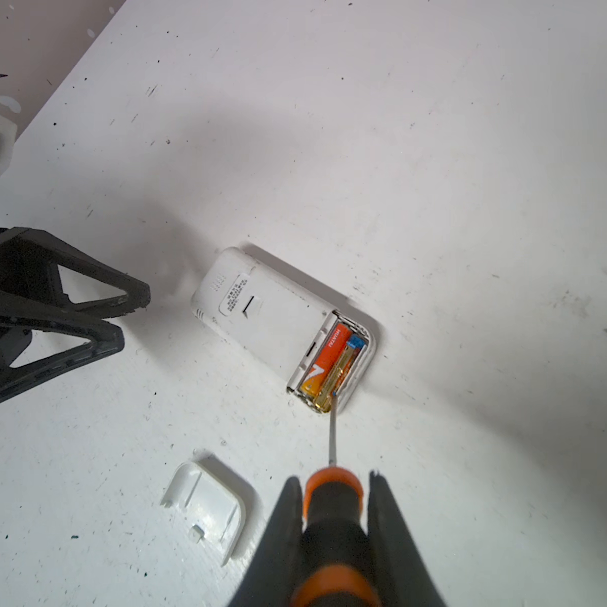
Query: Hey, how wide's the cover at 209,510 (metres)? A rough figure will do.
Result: About 0.04 m.
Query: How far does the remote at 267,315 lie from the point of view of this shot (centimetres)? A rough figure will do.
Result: About 21 cm.
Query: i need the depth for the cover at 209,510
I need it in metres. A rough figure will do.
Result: About 0.20 m.
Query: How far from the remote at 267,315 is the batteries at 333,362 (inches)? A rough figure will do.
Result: About 2 in.
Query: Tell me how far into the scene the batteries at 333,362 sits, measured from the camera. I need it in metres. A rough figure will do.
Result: About 0.19 m.
